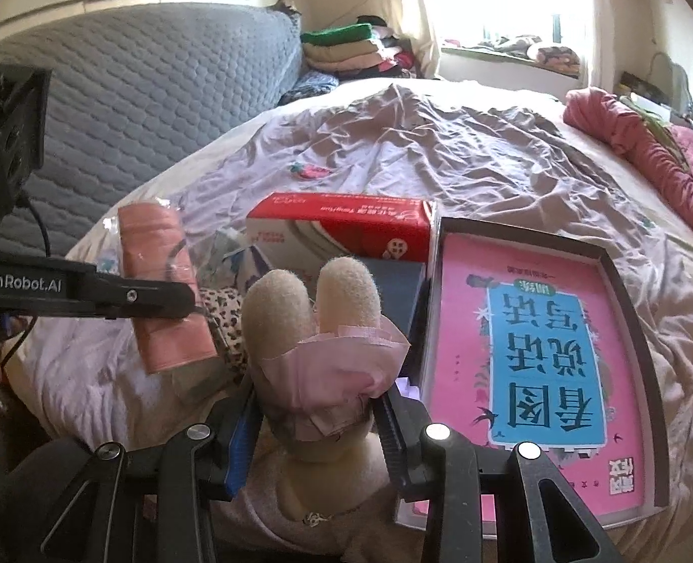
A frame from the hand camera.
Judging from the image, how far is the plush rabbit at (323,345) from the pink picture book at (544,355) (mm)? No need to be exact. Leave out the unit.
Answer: 229
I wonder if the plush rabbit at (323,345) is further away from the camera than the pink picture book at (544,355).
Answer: No.
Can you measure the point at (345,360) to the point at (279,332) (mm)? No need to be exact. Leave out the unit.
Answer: 22
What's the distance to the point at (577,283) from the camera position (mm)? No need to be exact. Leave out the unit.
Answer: 281
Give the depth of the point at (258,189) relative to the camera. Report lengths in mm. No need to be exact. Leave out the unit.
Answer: 503
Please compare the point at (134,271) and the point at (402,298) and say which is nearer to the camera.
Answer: point at (134,271)
